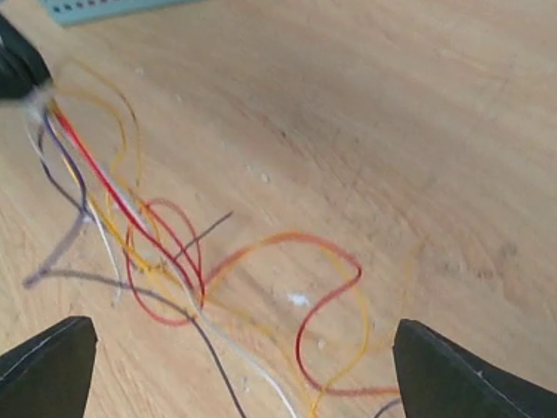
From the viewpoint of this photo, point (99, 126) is 21 in away.
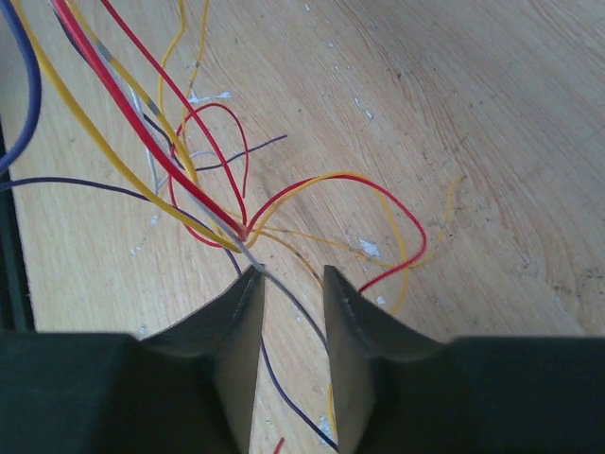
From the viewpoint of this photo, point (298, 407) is 9 in away.
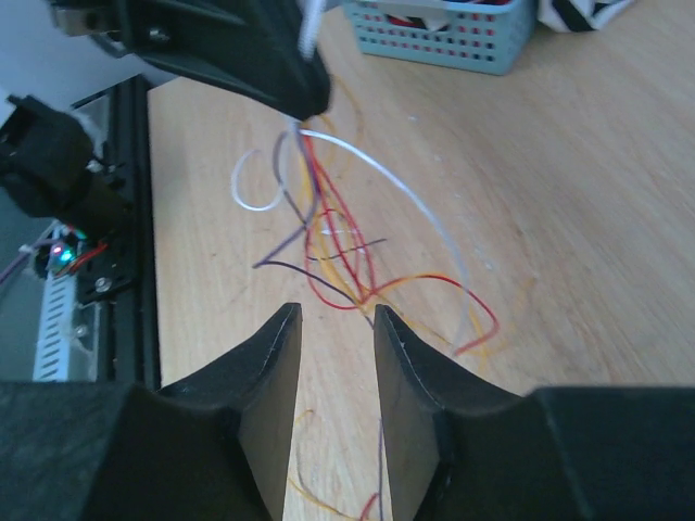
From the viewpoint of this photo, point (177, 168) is 21 in away.
